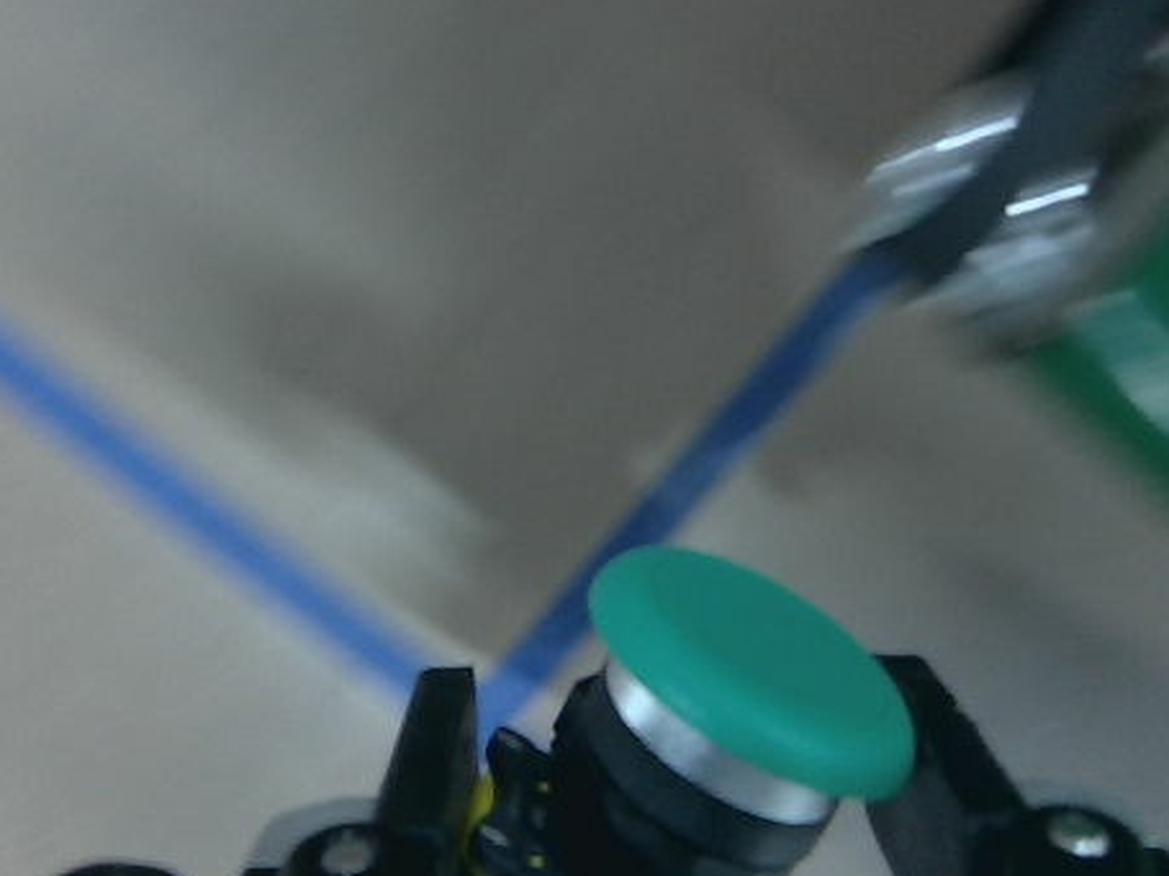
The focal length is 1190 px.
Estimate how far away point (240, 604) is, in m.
0.226
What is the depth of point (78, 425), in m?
0.222
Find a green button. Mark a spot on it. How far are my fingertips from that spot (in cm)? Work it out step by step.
Where the fingertips would meet: at (667, 727), depth ≈ 16.0 cm
Green button: at (730, 648), depth ≈ 13.4 cm
Ahead = object depth - fingertip depth = 13.4 - 16.0 = -2.6 cm
Right of the fingertips ≈ 0.5 cm
Down from the fingertips ≈ -1.8 cm
Total distance = sqrt(ahead^2 + right^2 + down^2) = sqrt((-2.6)^2 + 0.5^2 + (-1.8)^2) = 3.2 cm
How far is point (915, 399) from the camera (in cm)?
22.5
